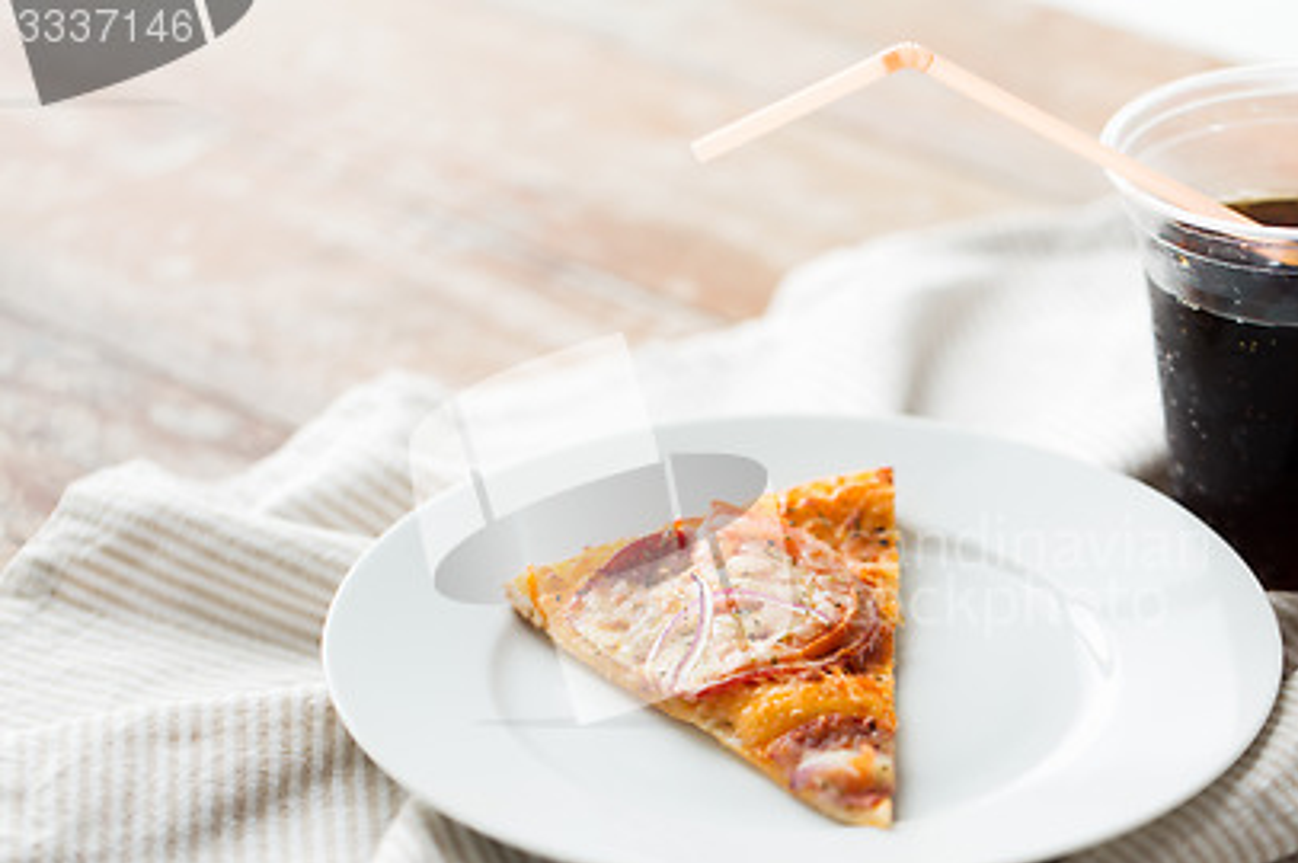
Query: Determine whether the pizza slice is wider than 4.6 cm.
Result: yes
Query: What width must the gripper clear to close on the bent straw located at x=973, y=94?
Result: It's about 0.5 cm across.
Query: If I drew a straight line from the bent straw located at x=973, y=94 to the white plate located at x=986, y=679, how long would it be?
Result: Roughly 14.3 cm in a straight line.
